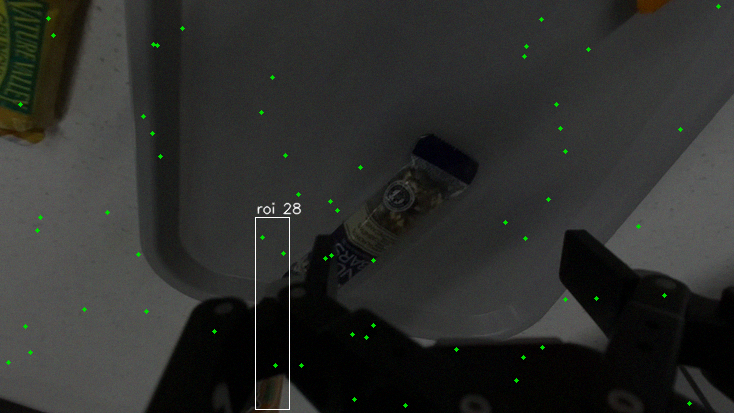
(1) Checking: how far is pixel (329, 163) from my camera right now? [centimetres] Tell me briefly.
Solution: 26.2 centimetres.
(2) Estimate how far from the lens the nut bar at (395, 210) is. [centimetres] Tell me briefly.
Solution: Depth: 26.1 centimetres.
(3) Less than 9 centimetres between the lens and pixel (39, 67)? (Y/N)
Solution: N.
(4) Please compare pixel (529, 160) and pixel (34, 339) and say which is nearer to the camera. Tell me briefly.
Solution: Going with pixel (529, 160).
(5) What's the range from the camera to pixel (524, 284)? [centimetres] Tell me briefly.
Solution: Roughly 33.5 centimetres from the viewpoint.
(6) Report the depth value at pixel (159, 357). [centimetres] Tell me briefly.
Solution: 39.4 centimetres.
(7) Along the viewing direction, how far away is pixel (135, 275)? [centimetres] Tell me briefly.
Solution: Depth: 32.5 centimetres.
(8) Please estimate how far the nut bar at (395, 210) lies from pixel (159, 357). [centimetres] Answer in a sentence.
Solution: The distance is about 28.8 centimetres.
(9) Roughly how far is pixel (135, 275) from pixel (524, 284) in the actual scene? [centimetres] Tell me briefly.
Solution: approx 30.6 centimetres
